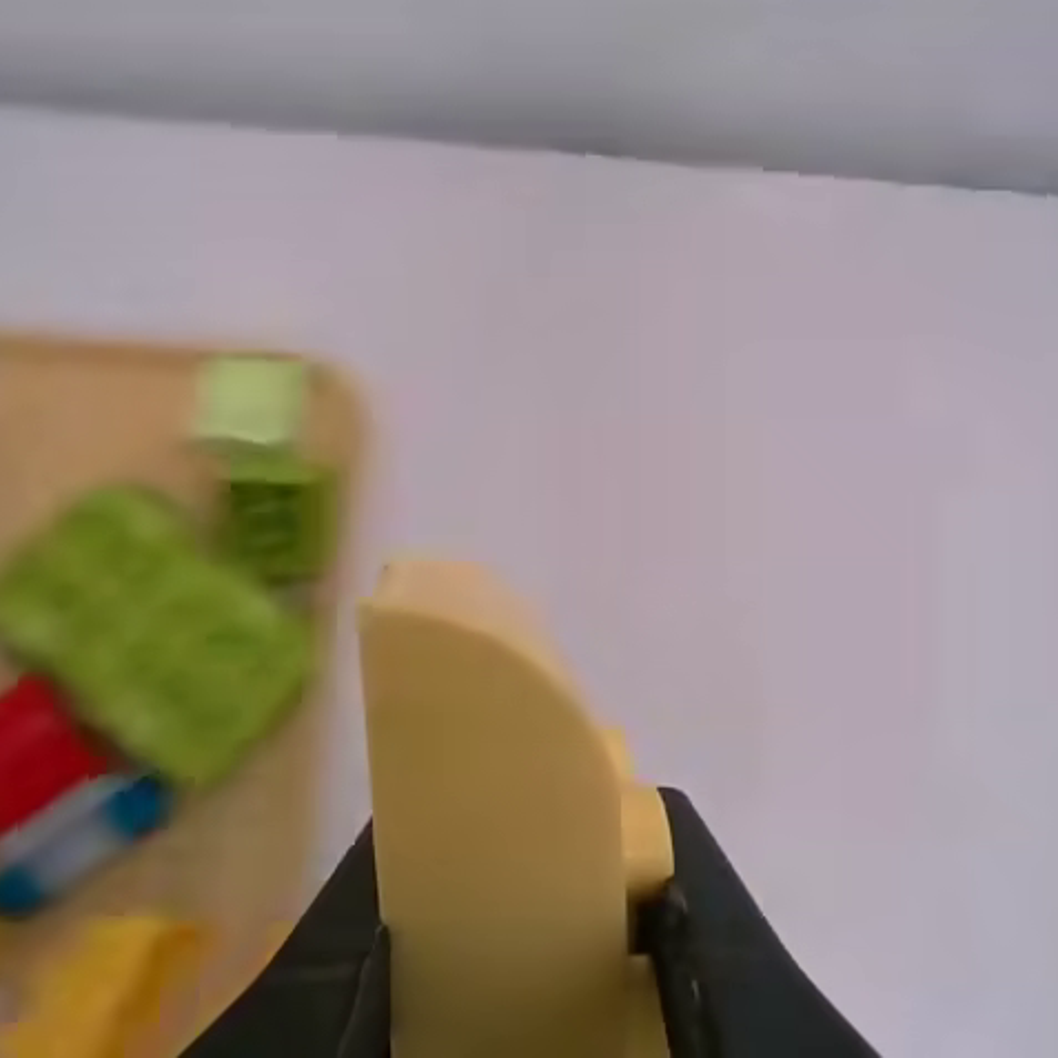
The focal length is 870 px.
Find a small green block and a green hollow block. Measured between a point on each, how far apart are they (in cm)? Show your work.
Small green block: at (249, 398), depth ≈ 28.8 cm
Green hollow block: at (176, 653), depth ≈ 24.5 cm
Offset in the image plane ≈ 8.0 cm
Depth offset = 28.8 - 24.5 = 4.3 cm
Total distance = sqrt(offset in the image plane^2 + depth offset^2) = sqrt(8.0^2 + 4.3^2) = 9.1 cm
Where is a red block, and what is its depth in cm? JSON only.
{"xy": [14, 757], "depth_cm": 23.3}
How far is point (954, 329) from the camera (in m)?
0.343
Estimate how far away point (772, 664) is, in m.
0.280
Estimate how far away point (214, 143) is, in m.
0.375
